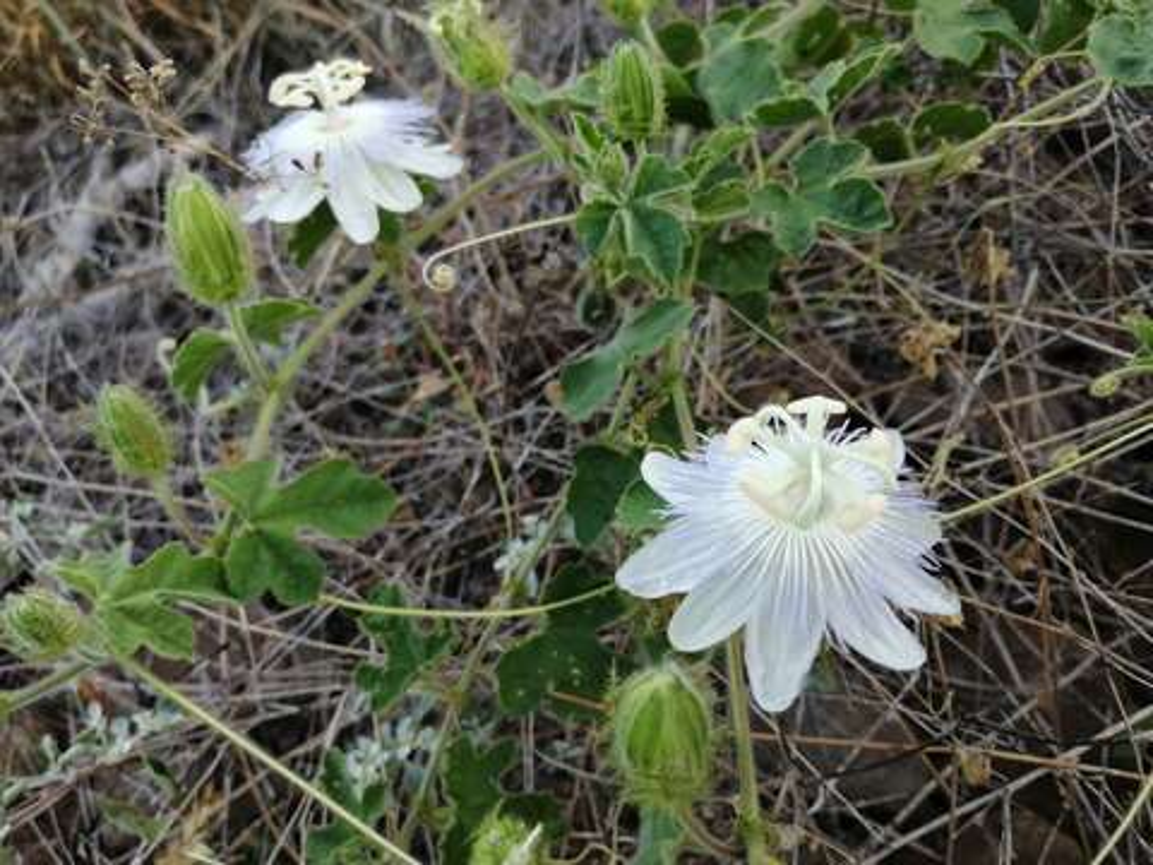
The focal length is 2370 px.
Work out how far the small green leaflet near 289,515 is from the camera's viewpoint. 0.396 m.
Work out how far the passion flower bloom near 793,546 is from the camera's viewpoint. 0.361 m.
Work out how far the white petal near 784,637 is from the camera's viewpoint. 0.354 m.
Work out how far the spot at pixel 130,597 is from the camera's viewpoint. 0.388 m.
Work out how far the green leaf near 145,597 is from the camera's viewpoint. 0.387 m.
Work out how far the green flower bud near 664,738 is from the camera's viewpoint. 0.349 m.
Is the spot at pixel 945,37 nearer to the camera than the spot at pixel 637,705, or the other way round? The spot at pixel 637,705.
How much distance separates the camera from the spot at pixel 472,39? 0.433 m.
